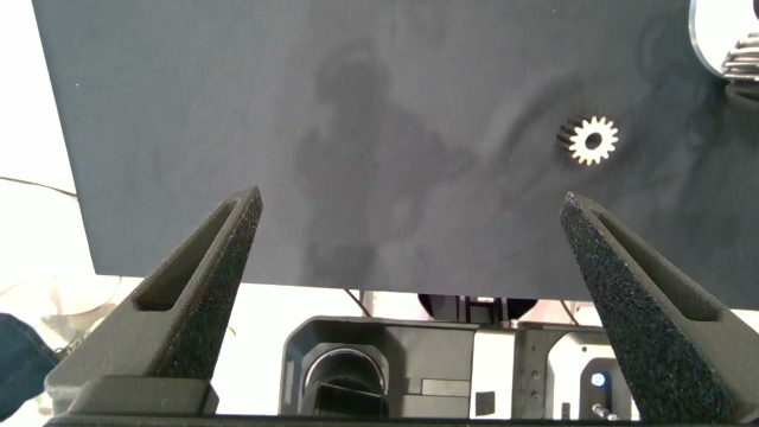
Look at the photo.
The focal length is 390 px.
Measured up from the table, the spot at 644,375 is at 11.2 inches.
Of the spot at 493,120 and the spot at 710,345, the spot at 710,345 is higher.
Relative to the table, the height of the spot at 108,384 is 11.8 inches.
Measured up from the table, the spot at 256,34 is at 0.0 inches.
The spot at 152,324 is 11.3 inches above the table.
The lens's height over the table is 13.7 inches.
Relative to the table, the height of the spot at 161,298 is 10.9 inches.
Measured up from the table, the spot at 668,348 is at 11.4 inches.
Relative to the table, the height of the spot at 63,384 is 11.8 inches.
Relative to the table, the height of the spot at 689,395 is 11.7 inches.
